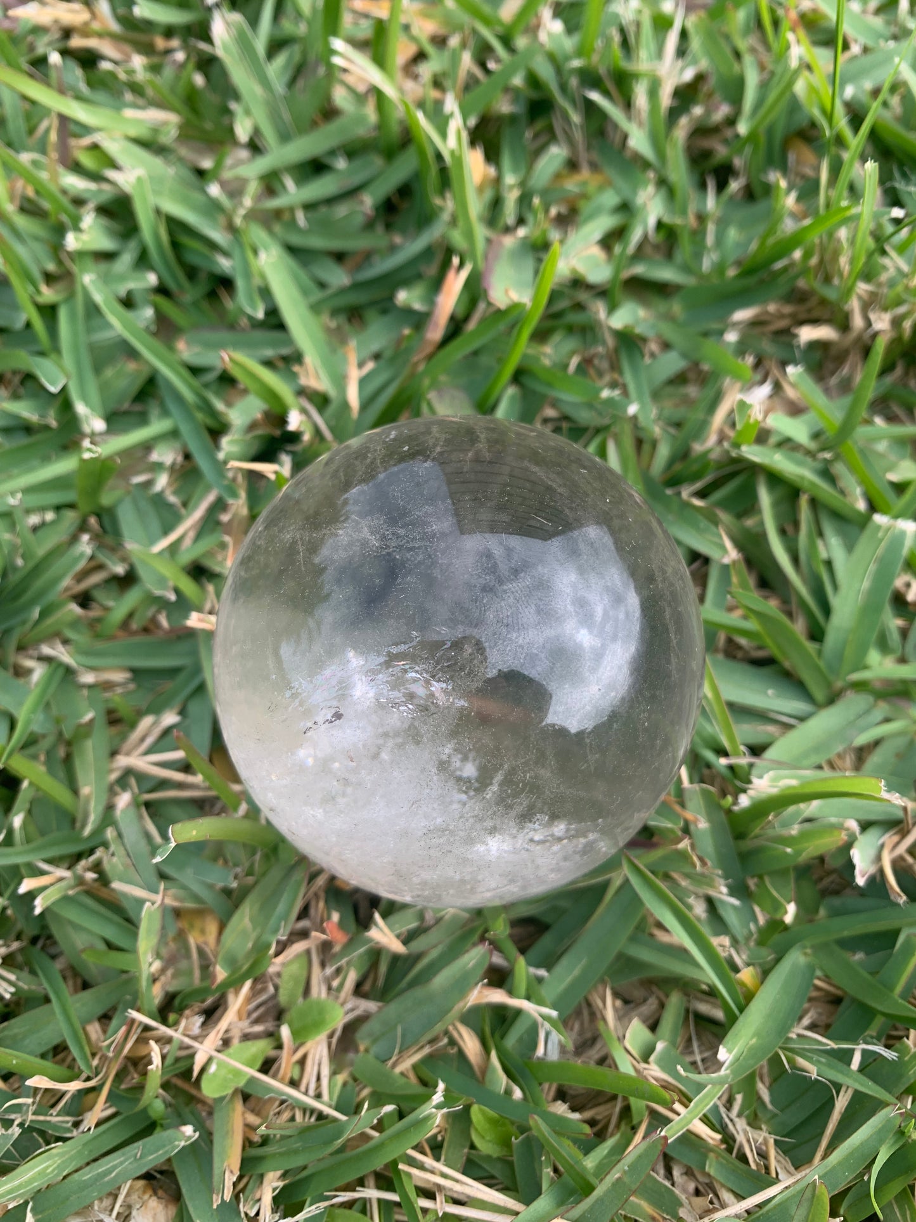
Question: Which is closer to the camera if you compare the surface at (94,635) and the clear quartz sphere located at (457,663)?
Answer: The clear quartz sphere located at (457,663)

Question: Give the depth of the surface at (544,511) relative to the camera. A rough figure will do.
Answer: 19 cm

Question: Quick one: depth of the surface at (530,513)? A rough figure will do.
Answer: 19 cm

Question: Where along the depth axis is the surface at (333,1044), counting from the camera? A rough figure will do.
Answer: 22 cm

